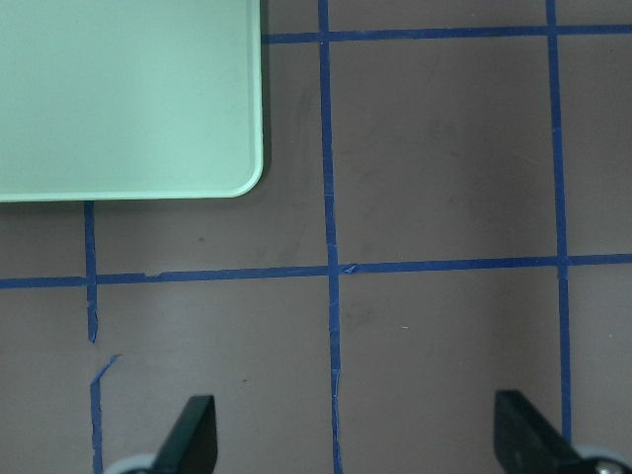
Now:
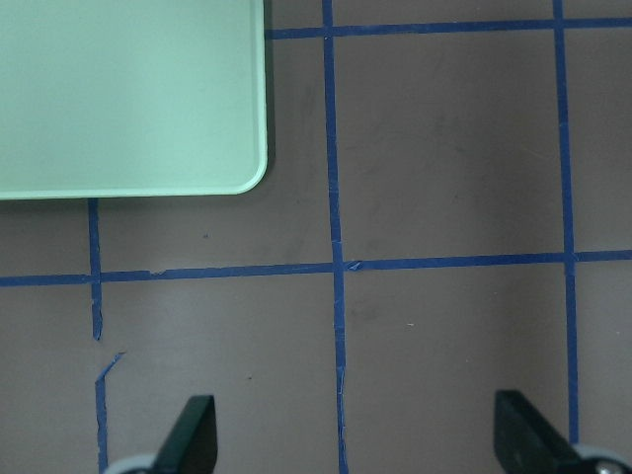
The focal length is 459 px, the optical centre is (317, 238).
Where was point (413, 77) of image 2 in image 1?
[408, 82]
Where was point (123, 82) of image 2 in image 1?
[120, 85]
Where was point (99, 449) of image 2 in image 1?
[93, 452]
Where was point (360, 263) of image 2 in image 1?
[355, 266]
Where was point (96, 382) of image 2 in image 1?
[91, 385]
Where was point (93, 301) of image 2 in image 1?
[88, 304]
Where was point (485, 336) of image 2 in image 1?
[479, 339]
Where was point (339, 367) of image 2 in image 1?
[334, 370]
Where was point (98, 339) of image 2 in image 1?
[93, 341]
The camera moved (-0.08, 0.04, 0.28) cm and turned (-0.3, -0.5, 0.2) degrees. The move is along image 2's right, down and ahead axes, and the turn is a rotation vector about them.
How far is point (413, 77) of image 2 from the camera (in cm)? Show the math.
In image 1: (408, 82)
Lens distortion: small
With the camera's turn undone = (408, 82) rotated by (0.3, 0.5, -0.2) degrees = (412, 79)
Disparity in y = 79 - 77 = 2 px, too small to triangulate
Depth by eye ≈ 46.8 cm
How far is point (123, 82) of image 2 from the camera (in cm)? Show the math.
In image 1: (120, 85)
Lens distortion: small
With the camera's turn undone = (120, 85) rotated by (0.3, 0.5, -0.2) degrees = (124, 84)
Disparity in y = 84 - 82 = 2 px, too small to triangulate
Depth by eye ≈ 45.7 cm
